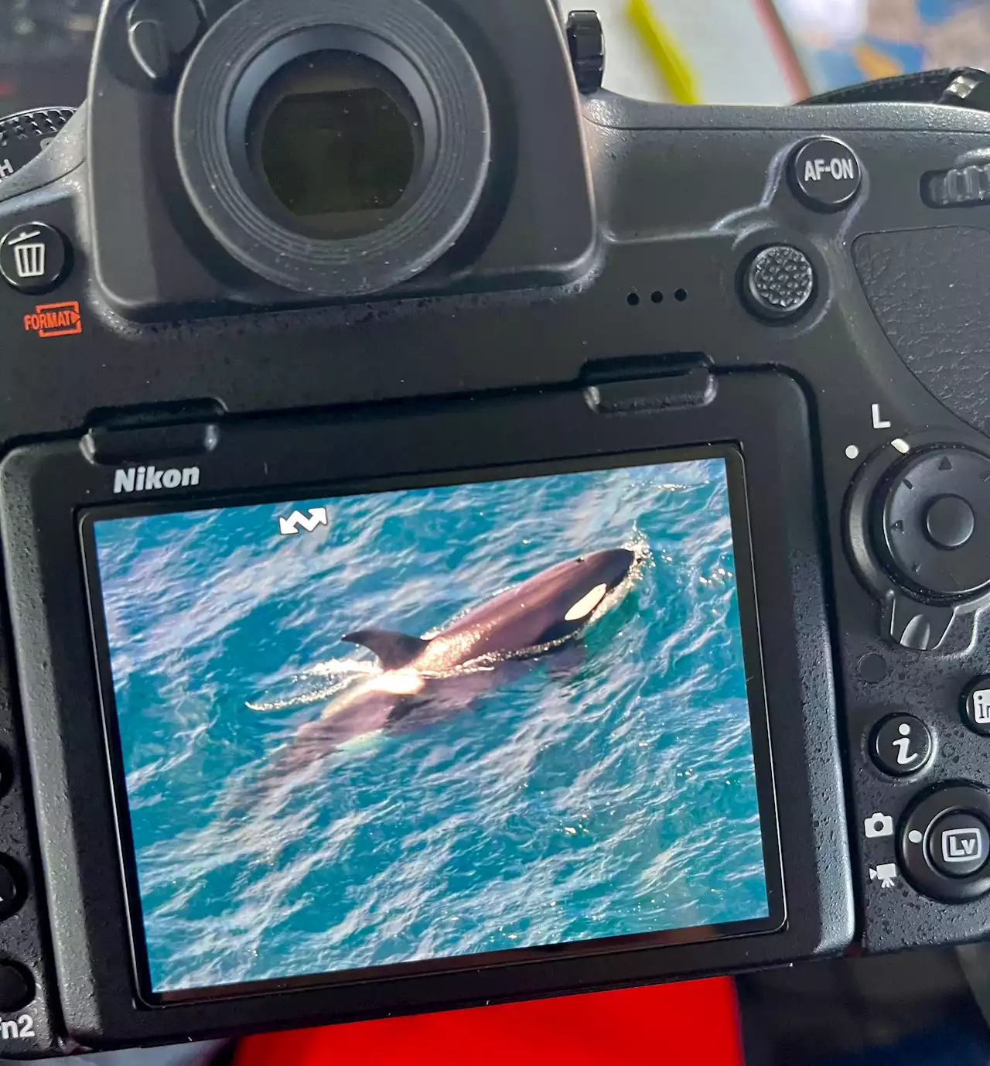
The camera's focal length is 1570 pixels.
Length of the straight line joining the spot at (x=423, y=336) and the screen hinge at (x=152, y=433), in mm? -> My estimate is 29 mm.
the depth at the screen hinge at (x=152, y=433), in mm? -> That's 158 mm.
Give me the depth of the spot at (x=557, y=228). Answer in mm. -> It's roughly 156 mm from the lens.
